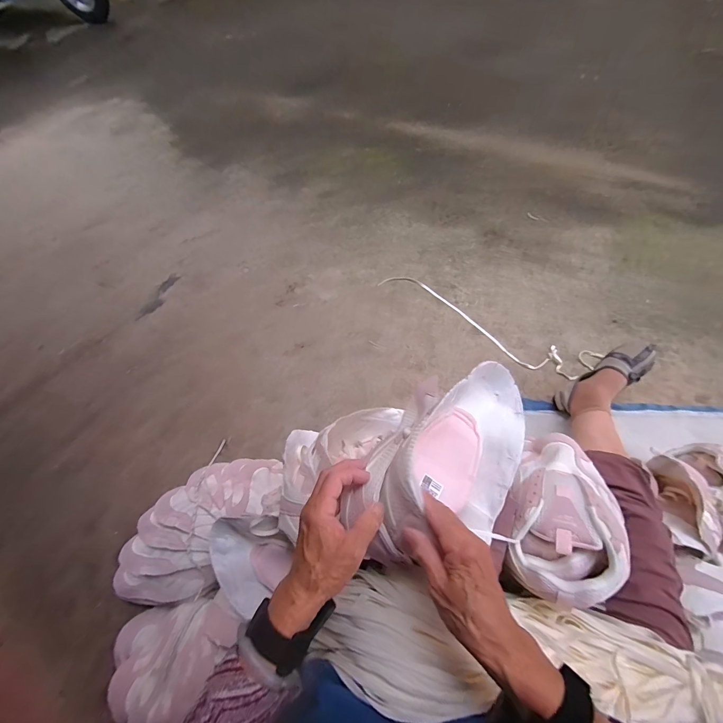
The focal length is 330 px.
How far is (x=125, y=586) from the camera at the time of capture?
68.1cm

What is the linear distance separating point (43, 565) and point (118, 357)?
1.869 ft

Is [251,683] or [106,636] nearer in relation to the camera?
[251,683]

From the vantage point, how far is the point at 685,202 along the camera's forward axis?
1.204 meters

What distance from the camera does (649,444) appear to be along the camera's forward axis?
29.76 inches

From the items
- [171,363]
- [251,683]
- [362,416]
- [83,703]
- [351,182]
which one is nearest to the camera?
[251,683]

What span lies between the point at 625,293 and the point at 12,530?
6.014 ft

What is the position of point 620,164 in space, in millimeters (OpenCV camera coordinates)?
(1031, -782, 1330)

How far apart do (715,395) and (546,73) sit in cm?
197.6

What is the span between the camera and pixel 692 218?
116.8 cm

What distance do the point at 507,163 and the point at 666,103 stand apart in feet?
3.087

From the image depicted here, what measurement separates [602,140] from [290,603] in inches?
79.18

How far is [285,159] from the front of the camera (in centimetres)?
160.7

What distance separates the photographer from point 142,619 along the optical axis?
726 mm

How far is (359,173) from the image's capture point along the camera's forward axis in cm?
146.0

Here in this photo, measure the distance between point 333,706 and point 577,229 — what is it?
140.3 cm

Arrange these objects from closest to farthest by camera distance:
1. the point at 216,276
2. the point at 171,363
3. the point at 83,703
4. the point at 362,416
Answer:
1. the point at 362,416
2. the point at 83,703
3. the point at 171,363
4. the point at 216,276

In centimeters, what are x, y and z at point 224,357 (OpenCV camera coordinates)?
(-42.2, -1.2, 103.2)

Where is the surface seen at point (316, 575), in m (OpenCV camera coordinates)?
(-0.041, 0.196, 0.306)

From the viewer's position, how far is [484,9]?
1972 millimetres

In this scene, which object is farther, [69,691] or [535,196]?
[535,196]

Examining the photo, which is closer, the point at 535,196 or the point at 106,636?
the point at 106,636

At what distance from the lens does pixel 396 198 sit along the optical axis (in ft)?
4.398
